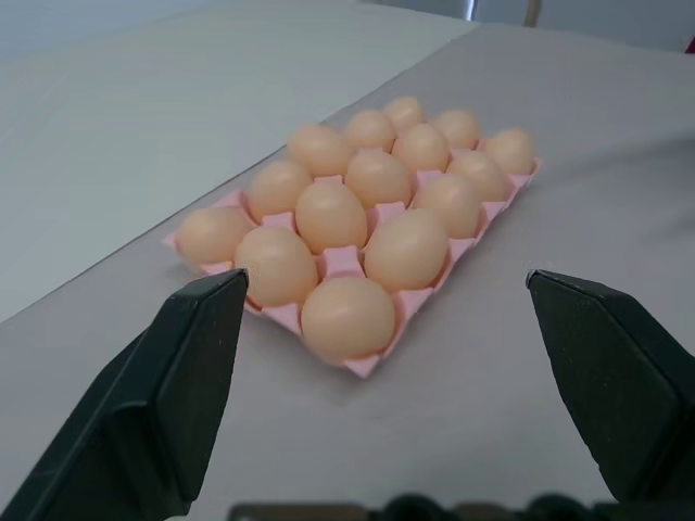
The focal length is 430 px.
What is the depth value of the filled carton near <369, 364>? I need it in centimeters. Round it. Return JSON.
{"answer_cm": 18}

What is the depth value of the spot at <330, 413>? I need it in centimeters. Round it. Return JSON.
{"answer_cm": 18}

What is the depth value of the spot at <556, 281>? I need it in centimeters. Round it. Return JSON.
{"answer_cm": 9}

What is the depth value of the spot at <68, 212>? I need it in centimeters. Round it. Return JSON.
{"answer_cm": 28}

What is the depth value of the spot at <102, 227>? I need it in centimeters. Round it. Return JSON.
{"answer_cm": 27}

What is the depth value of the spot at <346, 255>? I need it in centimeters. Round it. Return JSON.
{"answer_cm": 21}

